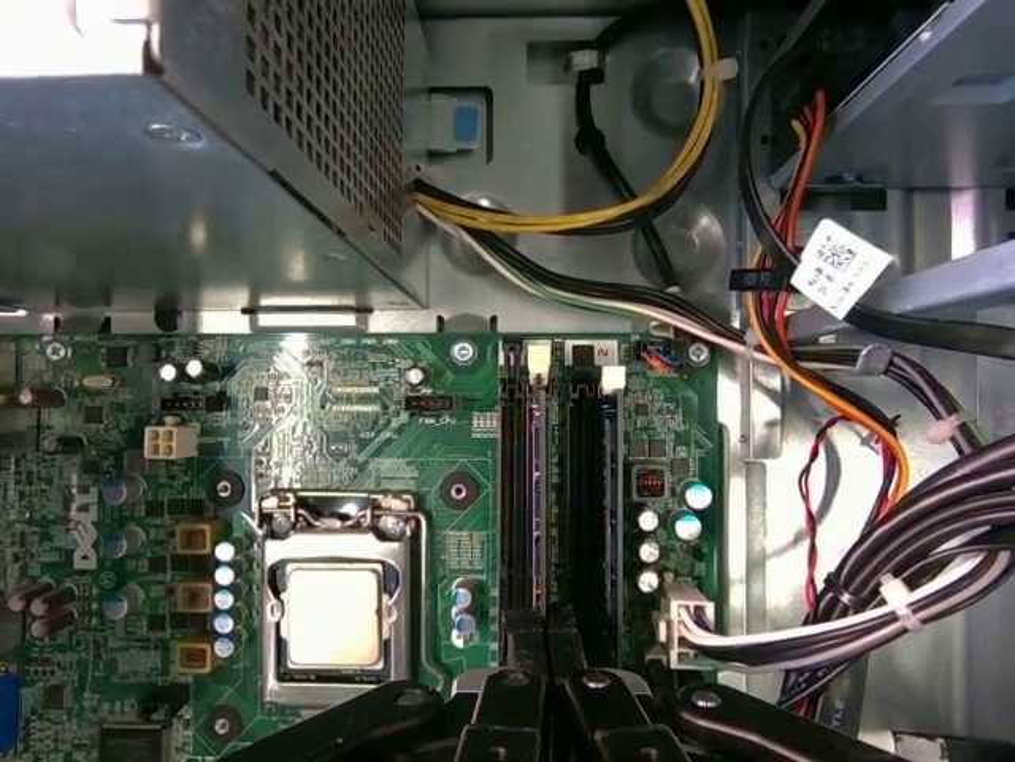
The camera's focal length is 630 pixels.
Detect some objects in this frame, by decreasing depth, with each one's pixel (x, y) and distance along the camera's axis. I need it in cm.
- black cable bundle: [590, 142], 20.5 cm
- white cable tie: [578, 61], 20.5 cm
- green computer motherboard: [202, 538], 19.3 cm
- white power connector: [160, 442], 19.1 cm
- silver CPU processor: [338, 591], 19.1 cm
- white power connector: [677, 596], 17.4 cm
- yellow cable: [842, 407], 17.3 cm
- black cable bundle: [912, 377], 15.9 cm
- white cable tie: [722, 70], 15.3 cm
- white cable tie: [942, 431], 15.1 cm
- black cable bundle: [968, 507], 12.8 cm
- white cable tie: [895, 592], 12.7 cm

